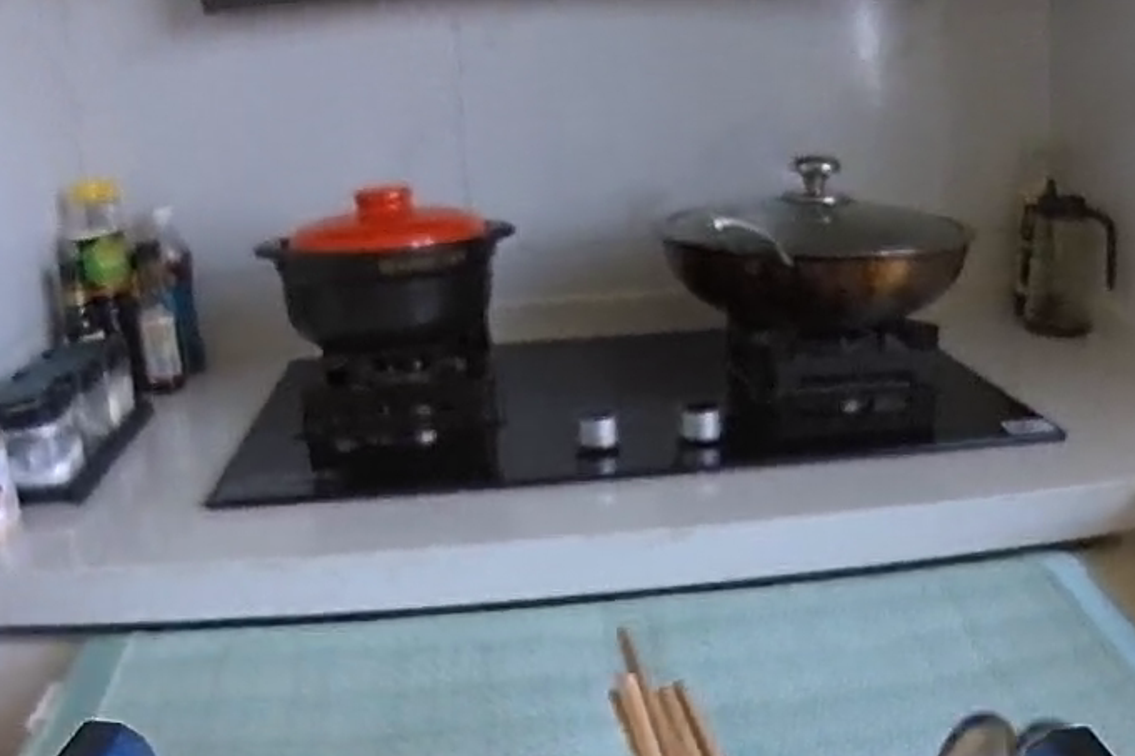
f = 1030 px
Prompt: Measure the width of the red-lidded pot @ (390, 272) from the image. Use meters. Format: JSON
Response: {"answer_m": 0.201}

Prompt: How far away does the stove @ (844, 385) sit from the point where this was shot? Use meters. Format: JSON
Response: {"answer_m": 0.969}

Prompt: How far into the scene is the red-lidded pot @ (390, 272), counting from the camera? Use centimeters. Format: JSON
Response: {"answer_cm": 90.2}

